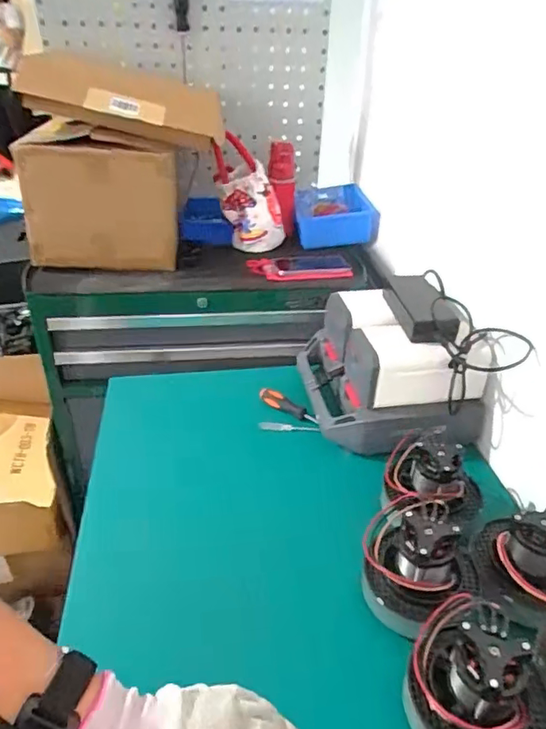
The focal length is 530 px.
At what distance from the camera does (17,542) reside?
1.145 meters

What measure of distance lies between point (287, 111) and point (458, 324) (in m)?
0.770

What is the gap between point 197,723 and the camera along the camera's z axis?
1.121 feet

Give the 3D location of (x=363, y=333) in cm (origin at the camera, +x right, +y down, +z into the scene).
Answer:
(14.0, -4.8, 81.7)

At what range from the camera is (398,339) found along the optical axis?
2.606ft

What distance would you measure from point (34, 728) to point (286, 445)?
70.5 cm

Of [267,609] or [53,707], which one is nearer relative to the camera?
[53,707]

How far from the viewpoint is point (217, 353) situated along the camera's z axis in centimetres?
109.7

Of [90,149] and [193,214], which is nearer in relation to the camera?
[90,149]

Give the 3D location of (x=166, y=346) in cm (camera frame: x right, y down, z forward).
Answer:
(-21.4, -3.6, 106.3)

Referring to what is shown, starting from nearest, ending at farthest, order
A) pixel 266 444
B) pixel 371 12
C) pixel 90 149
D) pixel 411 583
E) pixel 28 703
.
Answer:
pixel 28 703 → pixel 411 583 → pixel 90 149 → pixel 266 444 → pixel 371 12

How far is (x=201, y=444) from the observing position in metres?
1.060

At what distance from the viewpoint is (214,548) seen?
1076 millimetres

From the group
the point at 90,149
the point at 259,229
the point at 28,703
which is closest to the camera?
the point at 28,703

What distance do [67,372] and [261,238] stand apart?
0.499m

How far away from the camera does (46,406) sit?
4.664 feet

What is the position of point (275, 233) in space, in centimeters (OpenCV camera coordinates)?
(0.6, -28.8, 116.6)

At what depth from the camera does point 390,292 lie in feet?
2.980

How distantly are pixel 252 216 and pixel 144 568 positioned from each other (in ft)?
2.531

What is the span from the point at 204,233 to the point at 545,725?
1.013 m

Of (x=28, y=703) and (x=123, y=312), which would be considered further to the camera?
(x=123, y=312)

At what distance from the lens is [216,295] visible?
103.1 cm

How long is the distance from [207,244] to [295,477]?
0.532 m
